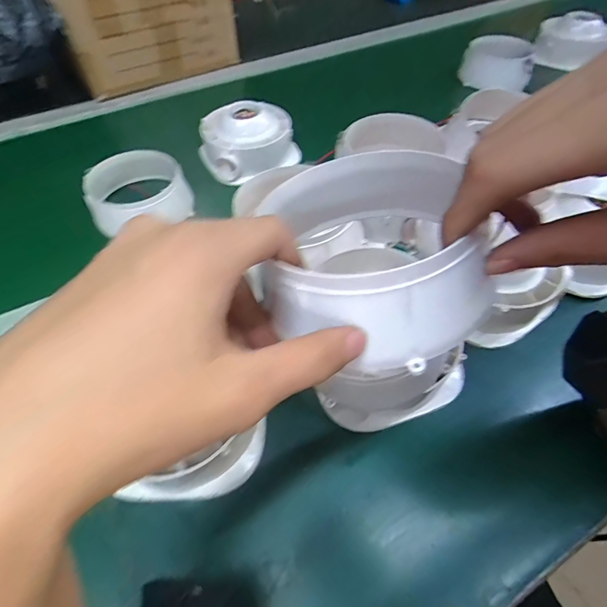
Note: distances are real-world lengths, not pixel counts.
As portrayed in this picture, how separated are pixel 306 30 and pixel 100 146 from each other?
1.020m

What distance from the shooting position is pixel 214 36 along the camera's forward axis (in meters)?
0.694

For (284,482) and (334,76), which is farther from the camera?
(334,76)

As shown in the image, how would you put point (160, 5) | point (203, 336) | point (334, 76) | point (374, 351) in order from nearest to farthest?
point (203, 336), point (374, 351), point (160, 5), point (334, 76)

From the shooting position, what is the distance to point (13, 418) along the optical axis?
8.7cm

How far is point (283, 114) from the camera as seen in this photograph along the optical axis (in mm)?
553

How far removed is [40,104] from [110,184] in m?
0.326

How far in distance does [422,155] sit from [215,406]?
0.174 m

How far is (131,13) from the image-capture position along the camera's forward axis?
0.603m

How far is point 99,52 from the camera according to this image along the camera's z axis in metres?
0.616

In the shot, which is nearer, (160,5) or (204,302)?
(204,302)

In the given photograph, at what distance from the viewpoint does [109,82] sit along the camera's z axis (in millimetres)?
651

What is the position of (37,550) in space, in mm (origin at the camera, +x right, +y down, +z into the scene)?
(-63, 58, 87)

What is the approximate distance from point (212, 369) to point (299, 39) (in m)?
1.797

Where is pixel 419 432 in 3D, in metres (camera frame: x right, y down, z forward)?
(0.118, 0.131, 0.376)

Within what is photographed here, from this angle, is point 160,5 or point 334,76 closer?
point 160,5

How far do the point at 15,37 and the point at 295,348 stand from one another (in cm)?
71.8

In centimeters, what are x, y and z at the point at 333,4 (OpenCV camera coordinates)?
(10.7, -106.4, 132.0)

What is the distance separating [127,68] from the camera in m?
0.646

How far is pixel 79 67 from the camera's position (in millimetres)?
632

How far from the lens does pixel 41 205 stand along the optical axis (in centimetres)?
100.0

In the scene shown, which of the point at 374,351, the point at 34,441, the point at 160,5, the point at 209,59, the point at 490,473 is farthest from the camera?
the point at 209,59

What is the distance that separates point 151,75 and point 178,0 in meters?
0.127
